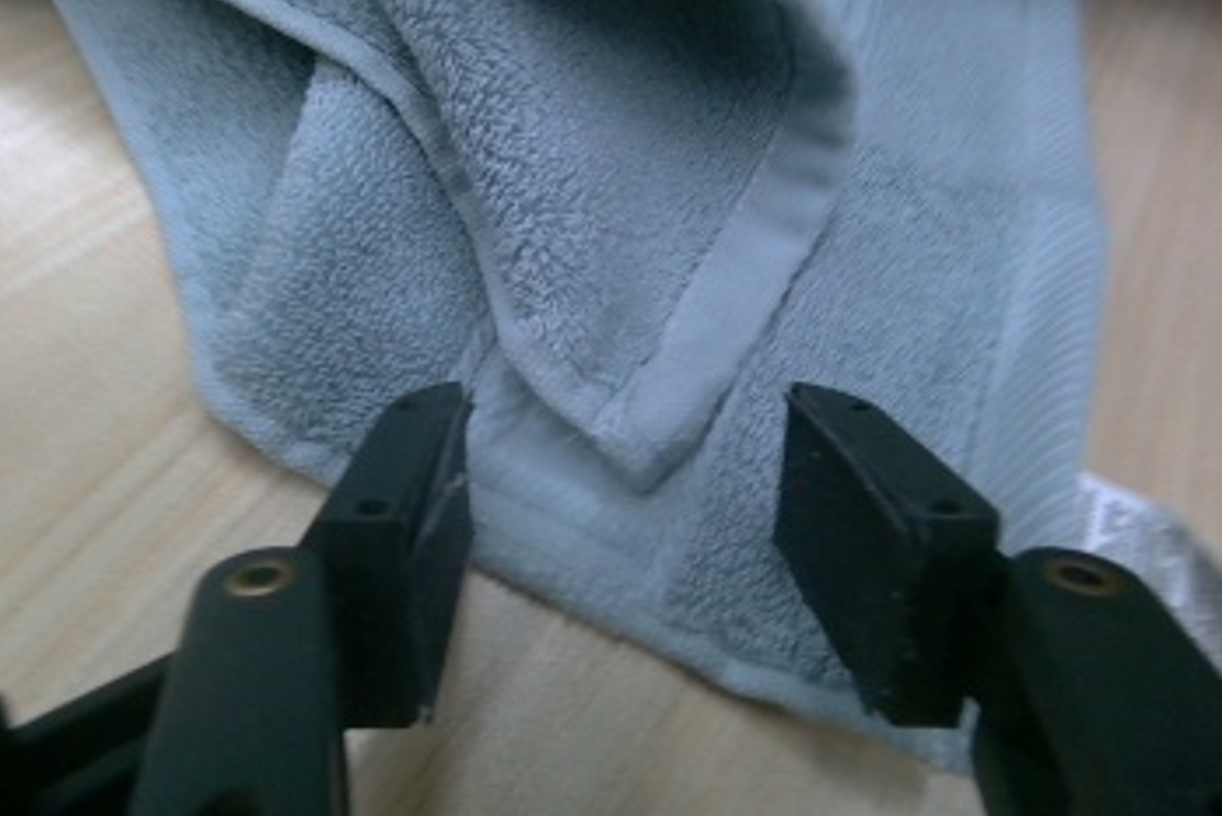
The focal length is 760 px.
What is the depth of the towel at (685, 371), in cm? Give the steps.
Physical span ≈ 14.7 cm
Opposite edges: (197, 371), (1090, 371)
Span in the image = 1090 - 197 = 893 px
Distance = focal length × physical span / span in the image = 760 × 14.7 / 893 = 12.5 cm
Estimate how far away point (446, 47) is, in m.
0.12
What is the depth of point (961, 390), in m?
0.13
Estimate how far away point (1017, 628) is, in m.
0.06
